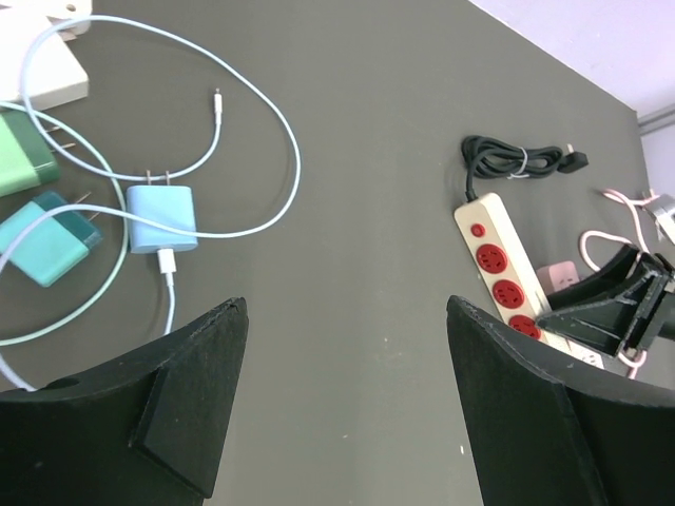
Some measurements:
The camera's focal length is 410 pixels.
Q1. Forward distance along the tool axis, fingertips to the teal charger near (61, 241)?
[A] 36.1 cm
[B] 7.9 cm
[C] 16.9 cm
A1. B

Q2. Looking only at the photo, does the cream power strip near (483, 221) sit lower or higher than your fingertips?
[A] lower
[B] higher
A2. B

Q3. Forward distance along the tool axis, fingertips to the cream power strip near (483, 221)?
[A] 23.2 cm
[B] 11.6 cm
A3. A

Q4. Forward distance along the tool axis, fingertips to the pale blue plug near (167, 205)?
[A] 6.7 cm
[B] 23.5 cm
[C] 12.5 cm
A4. C

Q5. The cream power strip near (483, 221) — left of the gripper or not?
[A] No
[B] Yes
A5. A

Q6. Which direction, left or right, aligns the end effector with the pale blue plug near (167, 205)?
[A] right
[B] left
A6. B

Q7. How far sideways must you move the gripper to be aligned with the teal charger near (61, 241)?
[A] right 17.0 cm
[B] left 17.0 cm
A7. B

